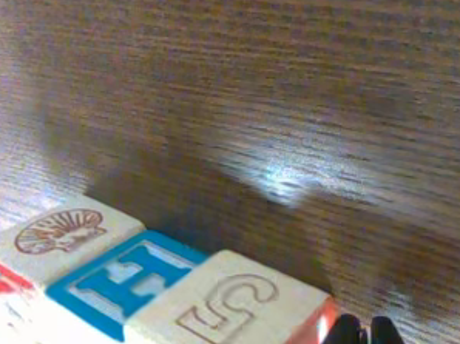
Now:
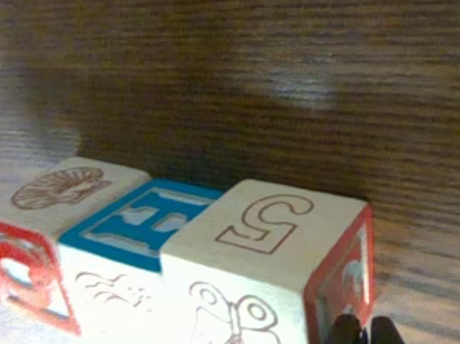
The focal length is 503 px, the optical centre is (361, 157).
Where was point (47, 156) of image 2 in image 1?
[65, 193]
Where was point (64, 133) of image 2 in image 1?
[82, 178]
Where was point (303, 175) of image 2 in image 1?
[288, 264]
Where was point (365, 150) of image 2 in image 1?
[344, 256]
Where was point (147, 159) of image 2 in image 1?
[152, 218]
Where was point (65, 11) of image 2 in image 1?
[87, 77]
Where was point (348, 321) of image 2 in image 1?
on the gripper
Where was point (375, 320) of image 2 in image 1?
on the gripper
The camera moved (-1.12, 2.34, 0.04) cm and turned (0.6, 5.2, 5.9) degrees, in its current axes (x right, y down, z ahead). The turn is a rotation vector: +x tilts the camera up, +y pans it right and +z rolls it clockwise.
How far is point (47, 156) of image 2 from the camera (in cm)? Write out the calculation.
Same point in image 1: (65, 193)
Lens distortion: small
Corrected for the turn = (65, 193) rotated by (-0.6, -5.2, -5.9) degrees = (6, 235)
Parallax in y = 235 - 156 = 79 px
Pixels from centre = 235 - 157 = 78 px
Depth = (focal length · move down - pixels from centre · move ahead) / parallax = (503 · 2.34 - 78 · 0.04) / 79 = (1177.02 - 3.12) / 79 = 1173.9 / 79 = 14.9 cm
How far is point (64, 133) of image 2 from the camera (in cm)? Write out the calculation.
Same point in image 1: (82, 178)
Lens distortion: small
Corrected for the turn = (82, 178) rotated by (-0.6, -5.2, -5.9) degrees = (23, 217)
Parallax in y = 217 - 133 = 84 px
Pixels from centre = 217 - 157 = 60 px
Depth = (focal length · move down - pixels from centre · move ahead) / parallax = (503 · 2.34 - 60 · 0.04) / 84 = (1177.02 - 2.4) / 84 = 1174.62 / 84 = 14.0 cm
